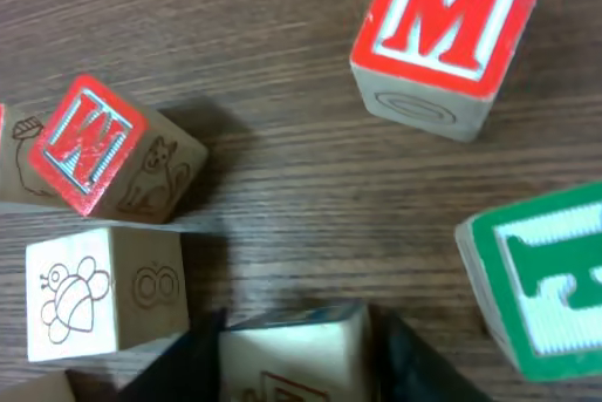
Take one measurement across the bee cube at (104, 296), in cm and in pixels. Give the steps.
Real size ≈ 3.0 cm
Opposite edges: (97, 228), (110, 353)
Size in the image = √((110 - 97)² + (353 - 228)²) = 126 px
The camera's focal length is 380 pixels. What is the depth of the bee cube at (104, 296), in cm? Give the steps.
Depth = focal length · real size / size in the image = 380 · 3.0 / 126 = 9.0 cm
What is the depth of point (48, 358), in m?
0.09
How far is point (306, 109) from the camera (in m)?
0.12
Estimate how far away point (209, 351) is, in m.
0.08
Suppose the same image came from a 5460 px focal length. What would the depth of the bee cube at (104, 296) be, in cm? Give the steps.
Depth = focal length · real size / size in the image = 5460 · 3.0 / 126 = 130.0 cm
